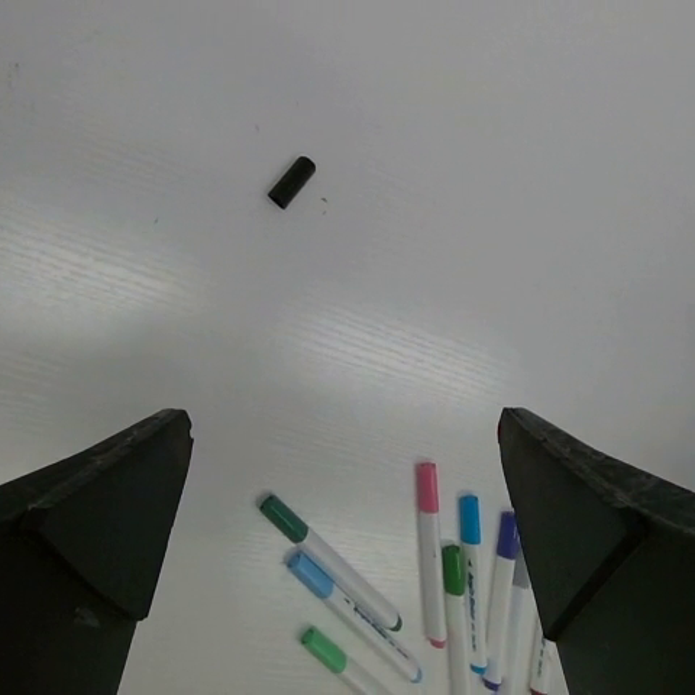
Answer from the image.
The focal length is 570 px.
The pink cap at x=427, y=485 lies roughly 23 cm from the fingertips.
In the left-right direction, the dark green cap at x=453, y=571 is displaced from the claw by 6 cm to the right.
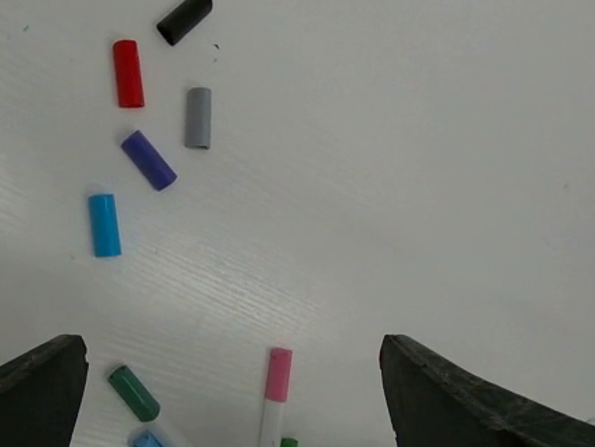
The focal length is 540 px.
The pink cap at x=282, y=357 lies roughly 17 cm from the fingertips.
In the left-right direction, the green cap at x=131, y=389 is displaced from the claw by 6 cm to the left.
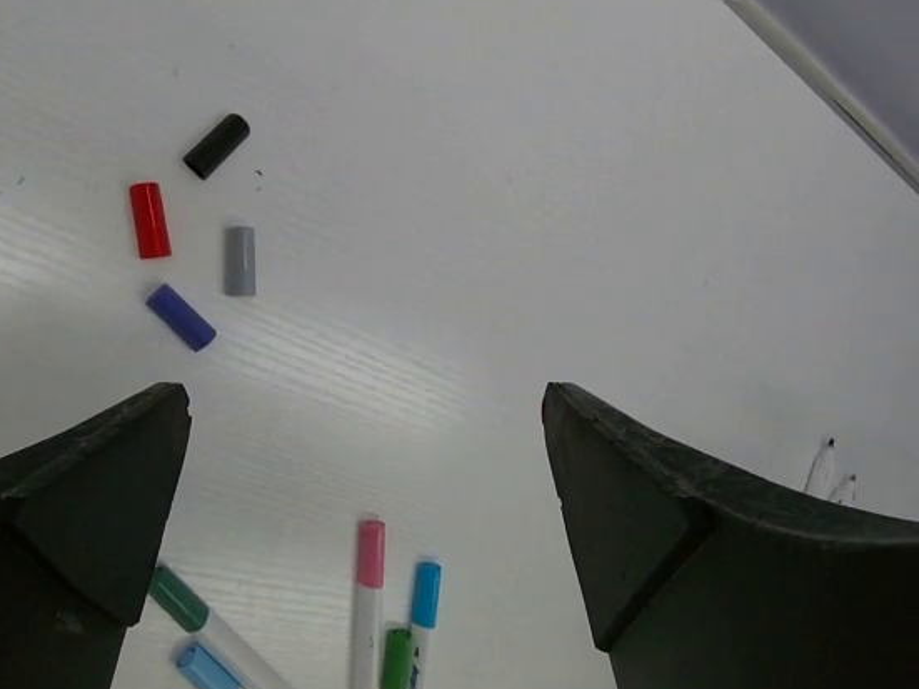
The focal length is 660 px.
The grey cap at x=239, y=284 lies roughly 15 cm from the fingertips.
In the left-right direction, the green cap at x=397, y=639 is displaced from the claw by 1 cm to the right.
